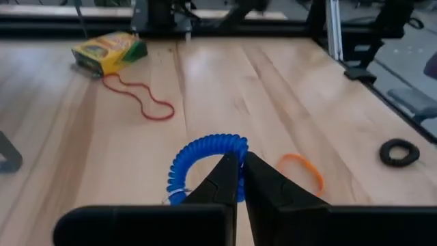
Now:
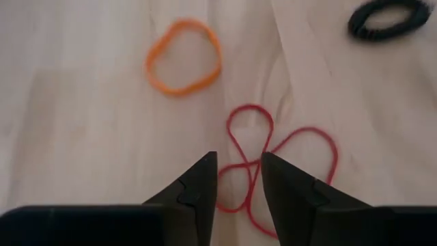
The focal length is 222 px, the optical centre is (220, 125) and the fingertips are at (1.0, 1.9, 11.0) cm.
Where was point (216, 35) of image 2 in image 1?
[311, 164]
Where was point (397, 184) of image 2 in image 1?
out of view
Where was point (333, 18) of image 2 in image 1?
[368, 150]
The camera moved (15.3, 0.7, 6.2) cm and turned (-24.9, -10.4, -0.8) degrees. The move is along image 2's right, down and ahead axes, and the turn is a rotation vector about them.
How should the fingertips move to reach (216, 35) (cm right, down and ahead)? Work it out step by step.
Match in image 1: (311, 164)
Lens distortion: small
With the camera's turn undone = (311, 164) rotated by (24.9, 10.4, 0.8) degrees = (365, 66)
Shift in x = 365 − 216 = 149 px
Pixels from centre = 365 − 220 = 145 px
Depth = (focal length × move right − pixels from centre × move ahead) / shift = (222 × 15.3 − 145 × 6.2) / 149 = (3396.6 − 899) / 149 = 2497.6 / 149 = 16.8 cm
Right of the camera = (x − centre x) × depth / focal length = (216 − 220) × 16.8 / 222 = -0.3 cm
Down from the camera = (y − centre y) × depth / focal length = (35 − 125) × 16.8 / 222 = -6.8 cm
From the fingertips = (right, down, depth) − fingertips = (-0.3, -6.8, 16.8) − (1.0, 1.9, 11.0) = (-1.3, -8.7, 5.8) cm
Between the fingers? no
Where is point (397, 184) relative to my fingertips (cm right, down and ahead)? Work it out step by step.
Match in image 1: out of view, so can't triangulate
Depth ≈ 12.8 cm
Right of the camera = (x − centre x) × depth / focal length = (397 − 220) × 12.8 / 222 = 10.2 cm
Down from the camera = (y − centre y) × depth / focal length = (184 − 125) × 12.8 / 222 = 3.4 cm
From the fingertips = (right, down, depth) − fingertips = (10.2, 3.4, 12.8) − (1.0, 1.9, 11.0) = (9.2, 1.5, 1.8) cm
Between the fingers? no
